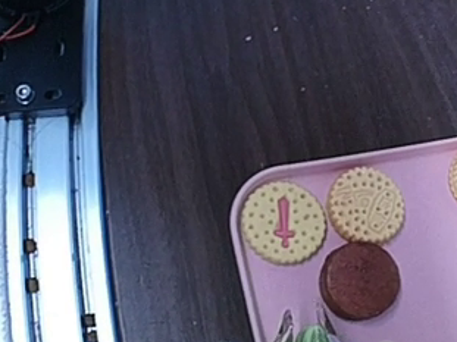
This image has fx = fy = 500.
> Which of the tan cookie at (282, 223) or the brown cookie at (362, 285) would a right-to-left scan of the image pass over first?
the brown cookie
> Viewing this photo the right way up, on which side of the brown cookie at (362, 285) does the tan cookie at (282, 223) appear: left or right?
left
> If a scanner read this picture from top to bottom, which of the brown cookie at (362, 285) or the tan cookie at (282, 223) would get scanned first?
the tan cookie
